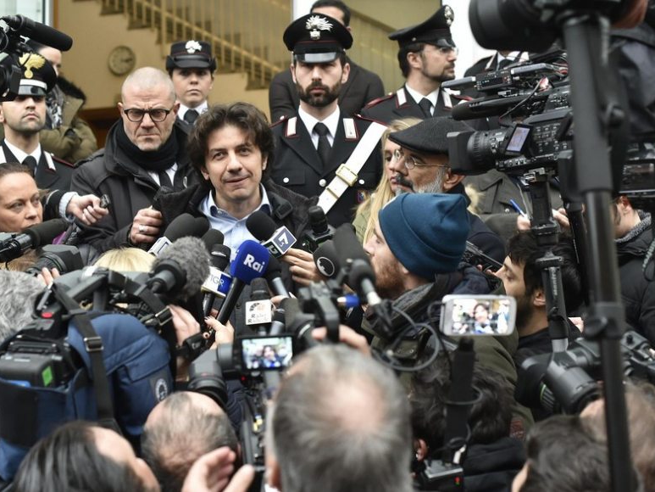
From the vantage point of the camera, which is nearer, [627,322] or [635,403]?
[635,403]

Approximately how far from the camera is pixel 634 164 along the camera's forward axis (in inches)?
136

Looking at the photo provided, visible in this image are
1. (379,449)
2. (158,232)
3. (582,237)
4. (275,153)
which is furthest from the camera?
(275,153)

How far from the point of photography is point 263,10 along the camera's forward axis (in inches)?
433

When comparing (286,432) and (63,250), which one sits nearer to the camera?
(286,432)

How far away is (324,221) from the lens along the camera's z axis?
4.31 meters

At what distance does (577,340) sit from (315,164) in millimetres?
2946

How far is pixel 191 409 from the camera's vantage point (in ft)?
9.99

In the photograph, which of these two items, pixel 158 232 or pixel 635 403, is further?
pixel 158 232

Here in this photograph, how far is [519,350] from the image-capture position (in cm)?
447

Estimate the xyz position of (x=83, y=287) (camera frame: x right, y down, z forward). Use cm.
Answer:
(-71, 12, 325)

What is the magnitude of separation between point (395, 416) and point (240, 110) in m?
3.11

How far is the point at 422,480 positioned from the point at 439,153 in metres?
2.22

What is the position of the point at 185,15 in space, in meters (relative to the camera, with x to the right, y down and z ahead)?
(-1.48, -2.40, 11.72)

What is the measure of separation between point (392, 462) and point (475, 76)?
2.42 m

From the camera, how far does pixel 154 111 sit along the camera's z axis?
5.84m

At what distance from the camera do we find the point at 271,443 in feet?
7.87

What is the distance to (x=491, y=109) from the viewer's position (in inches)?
168

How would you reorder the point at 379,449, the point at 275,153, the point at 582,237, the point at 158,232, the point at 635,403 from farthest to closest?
1. the point at 275,153
2. the point at 158,232
3. the point at 582,237
4. the point at 635,403
5. the point at 379,449

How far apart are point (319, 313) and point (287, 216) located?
2429mm

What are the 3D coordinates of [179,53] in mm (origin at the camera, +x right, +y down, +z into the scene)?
(-987, -1277, 7487)

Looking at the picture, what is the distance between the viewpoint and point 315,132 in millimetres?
6427

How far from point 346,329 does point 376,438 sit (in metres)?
0.71
